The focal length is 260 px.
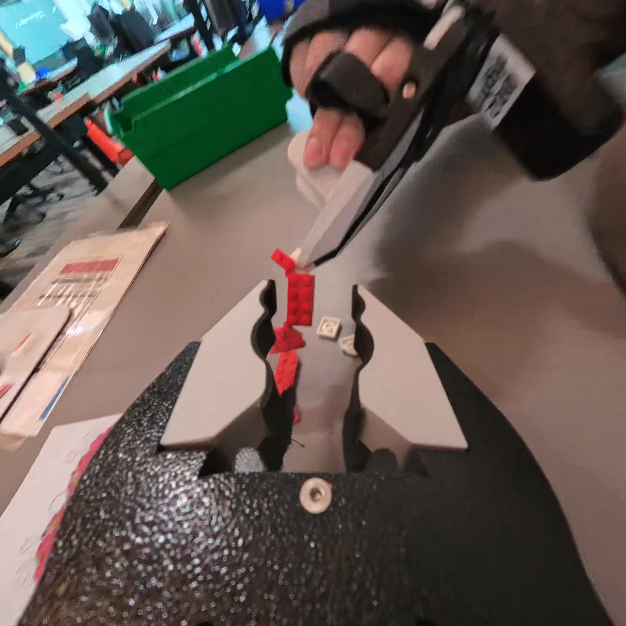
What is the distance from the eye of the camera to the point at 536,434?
0.484ft

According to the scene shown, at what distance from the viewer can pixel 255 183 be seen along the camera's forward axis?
0.396 m

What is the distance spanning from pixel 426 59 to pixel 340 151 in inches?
2.04

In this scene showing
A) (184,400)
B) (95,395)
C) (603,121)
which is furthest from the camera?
(95,395)

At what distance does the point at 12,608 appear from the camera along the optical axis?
6.48 inches

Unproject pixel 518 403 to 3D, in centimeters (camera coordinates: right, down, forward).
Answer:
(12.3, 5.4, 15.8)

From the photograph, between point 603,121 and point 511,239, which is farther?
point 511,239

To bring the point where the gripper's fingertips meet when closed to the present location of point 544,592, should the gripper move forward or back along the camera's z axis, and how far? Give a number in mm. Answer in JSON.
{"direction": "back", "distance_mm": 113}

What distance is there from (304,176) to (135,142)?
0.399 meters

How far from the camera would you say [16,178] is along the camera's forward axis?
4.196ft

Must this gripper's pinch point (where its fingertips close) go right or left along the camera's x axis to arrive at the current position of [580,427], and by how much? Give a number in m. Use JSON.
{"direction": "right", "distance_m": 0.147}

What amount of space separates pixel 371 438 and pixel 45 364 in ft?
1.270

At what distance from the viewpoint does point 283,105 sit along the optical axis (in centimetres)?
47.0

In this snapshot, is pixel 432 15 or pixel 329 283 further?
pixel 329 283

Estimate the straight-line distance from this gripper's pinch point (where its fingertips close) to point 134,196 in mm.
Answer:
526

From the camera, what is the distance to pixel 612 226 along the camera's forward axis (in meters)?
0.179

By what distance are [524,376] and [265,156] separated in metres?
0.460

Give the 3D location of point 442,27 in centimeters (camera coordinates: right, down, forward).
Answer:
(6.4, -14.0, 12.9)

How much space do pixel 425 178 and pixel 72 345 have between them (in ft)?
1.455

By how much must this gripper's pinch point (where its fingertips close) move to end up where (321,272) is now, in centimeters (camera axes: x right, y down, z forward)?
(0.8, -2.5, 10.8)

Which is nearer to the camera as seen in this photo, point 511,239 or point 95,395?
point 511,239

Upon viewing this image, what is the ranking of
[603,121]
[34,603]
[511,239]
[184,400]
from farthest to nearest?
[511,239]
[603,121]
[184,400]
[34,603]

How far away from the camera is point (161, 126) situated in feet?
1.313

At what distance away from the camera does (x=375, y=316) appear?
106 mm

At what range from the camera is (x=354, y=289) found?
0.426ft

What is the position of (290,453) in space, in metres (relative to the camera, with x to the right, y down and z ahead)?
(-0.015, 0.095, 0.176)

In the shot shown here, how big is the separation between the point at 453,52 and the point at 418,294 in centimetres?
14.4
